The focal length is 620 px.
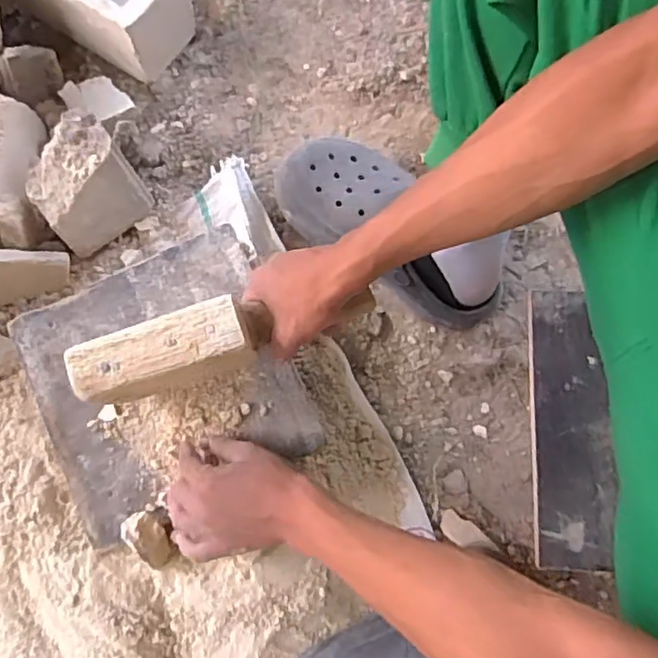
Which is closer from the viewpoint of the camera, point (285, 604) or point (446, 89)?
point (446, 89)

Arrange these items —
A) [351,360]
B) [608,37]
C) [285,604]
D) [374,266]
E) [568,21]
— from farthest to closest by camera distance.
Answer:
[351,360]
[285,604]
[374,266]
[568,21]
[608,37]

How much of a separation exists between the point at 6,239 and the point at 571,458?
59.5 centimetres

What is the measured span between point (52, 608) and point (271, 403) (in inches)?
10.90

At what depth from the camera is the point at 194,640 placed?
1.865ft

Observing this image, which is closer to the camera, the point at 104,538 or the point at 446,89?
the point at 446,89

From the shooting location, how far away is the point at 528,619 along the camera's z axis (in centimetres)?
32.8

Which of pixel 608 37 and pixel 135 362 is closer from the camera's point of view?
pixel 608 37

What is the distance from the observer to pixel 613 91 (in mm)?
340

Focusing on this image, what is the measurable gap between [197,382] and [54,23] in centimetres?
48.5

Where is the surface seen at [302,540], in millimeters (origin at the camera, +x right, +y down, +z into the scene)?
(-20, 161, 472)

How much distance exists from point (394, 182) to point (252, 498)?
13.72 inches

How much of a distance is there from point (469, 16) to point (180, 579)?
53.1 cm

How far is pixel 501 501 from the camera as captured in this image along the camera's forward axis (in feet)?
2.12

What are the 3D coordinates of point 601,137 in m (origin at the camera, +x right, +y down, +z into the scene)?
(0.156, -0.110, 0.356)

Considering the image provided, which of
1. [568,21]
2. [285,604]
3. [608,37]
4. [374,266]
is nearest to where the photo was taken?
[608,37]

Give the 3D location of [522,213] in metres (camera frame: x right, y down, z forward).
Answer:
(0.128, -0.076, 0.409)

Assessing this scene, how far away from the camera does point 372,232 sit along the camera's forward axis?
45.2 cm

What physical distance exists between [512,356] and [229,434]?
1.024 ft

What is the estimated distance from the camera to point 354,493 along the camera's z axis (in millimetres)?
633

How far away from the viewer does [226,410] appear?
596 millimetres

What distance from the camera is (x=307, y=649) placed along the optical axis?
56.6cm

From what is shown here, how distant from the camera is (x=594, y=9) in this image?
0.38m
